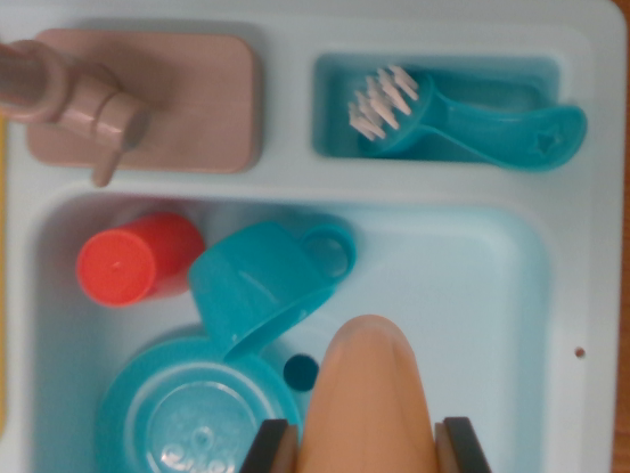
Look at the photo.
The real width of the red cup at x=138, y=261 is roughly 3.2cm.
